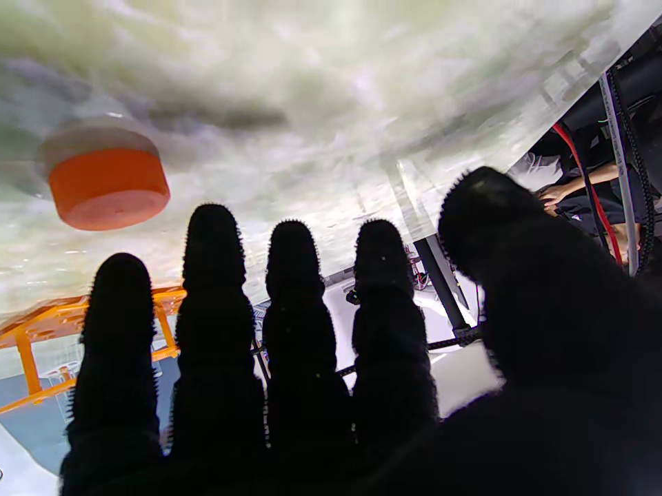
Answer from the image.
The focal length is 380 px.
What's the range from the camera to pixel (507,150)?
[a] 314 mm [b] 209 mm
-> [a] 314 mm
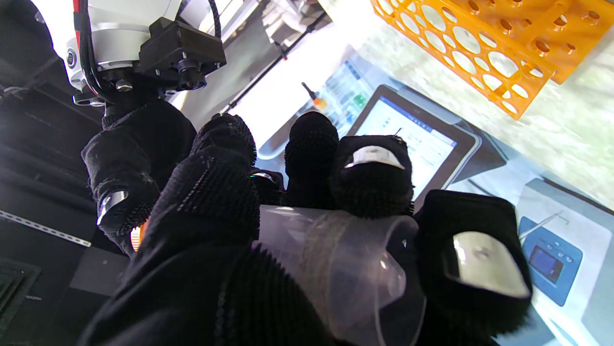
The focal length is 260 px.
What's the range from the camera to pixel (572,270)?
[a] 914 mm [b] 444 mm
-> [b] 444 mm
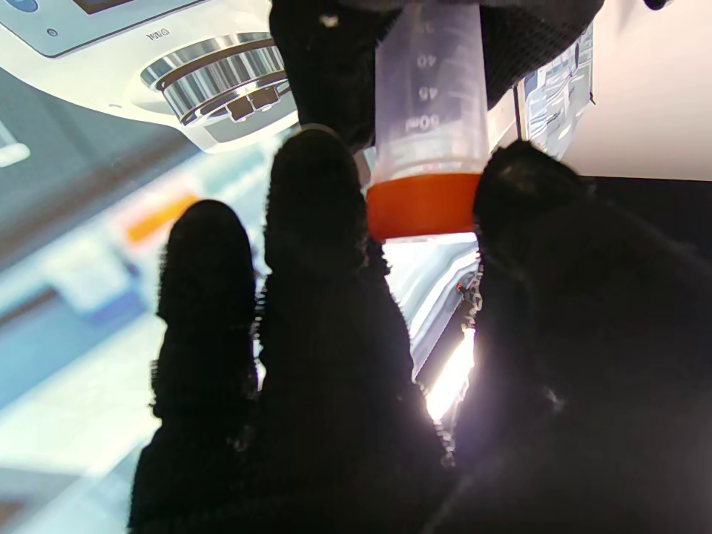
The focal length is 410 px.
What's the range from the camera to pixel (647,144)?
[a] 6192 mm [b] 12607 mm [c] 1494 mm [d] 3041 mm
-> [d] 3041 mm
